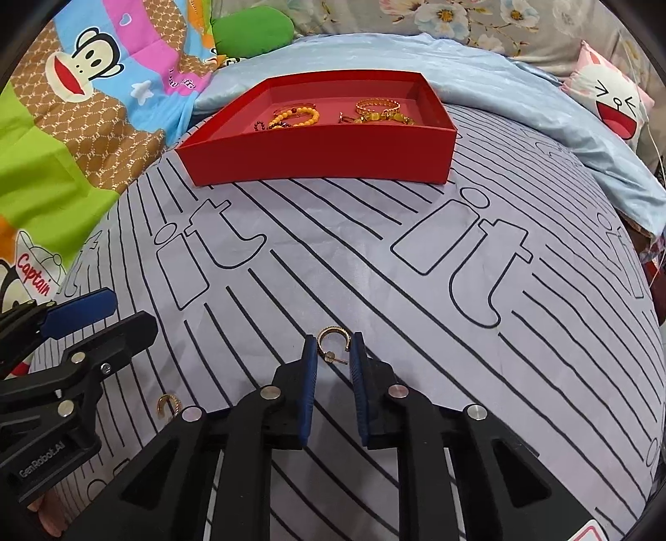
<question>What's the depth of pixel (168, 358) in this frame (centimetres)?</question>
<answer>13</answer>
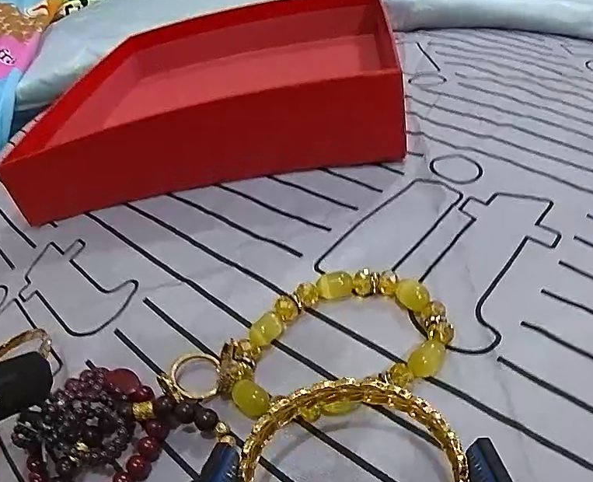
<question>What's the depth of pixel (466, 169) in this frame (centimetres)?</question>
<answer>23</answer>
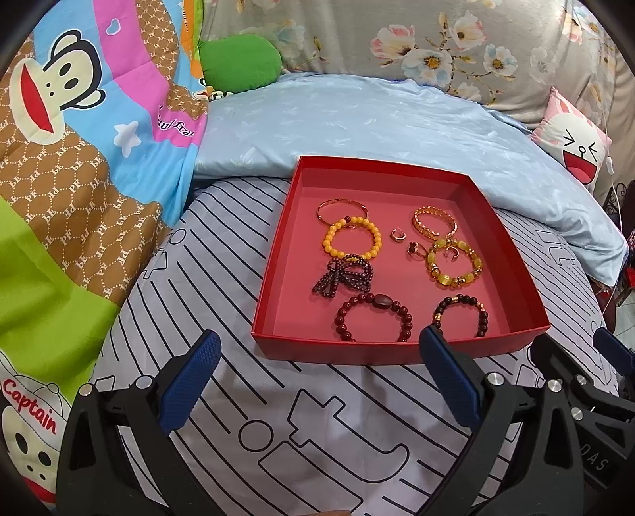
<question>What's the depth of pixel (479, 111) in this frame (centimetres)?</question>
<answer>68</answer>
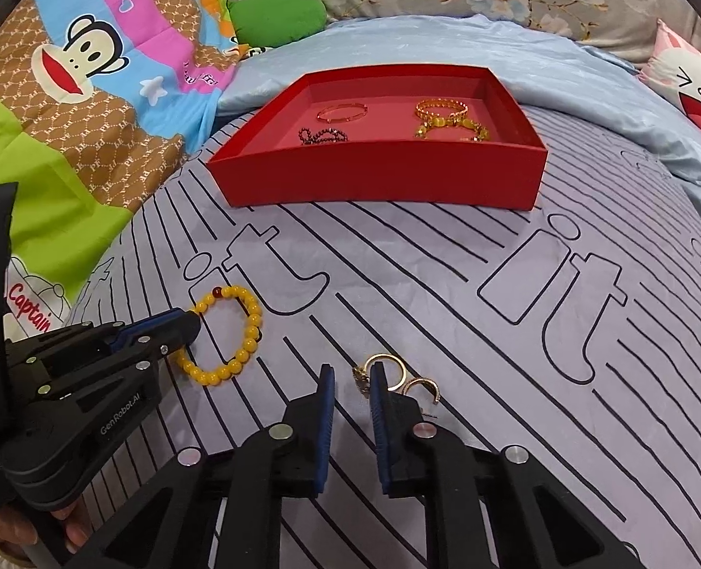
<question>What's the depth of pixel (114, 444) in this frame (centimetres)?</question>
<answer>7</answer>
